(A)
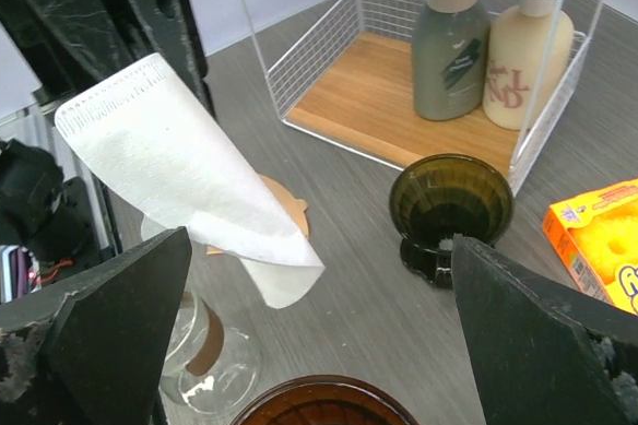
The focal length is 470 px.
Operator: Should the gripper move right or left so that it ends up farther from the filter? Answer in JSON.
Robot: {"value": "right"}
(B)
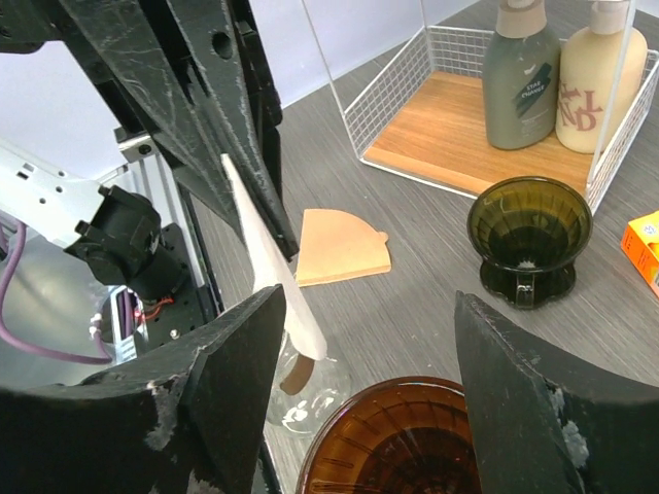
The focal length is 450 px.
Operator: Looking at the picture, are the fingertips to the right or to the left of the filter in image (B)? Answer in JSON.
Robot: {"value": "left"}
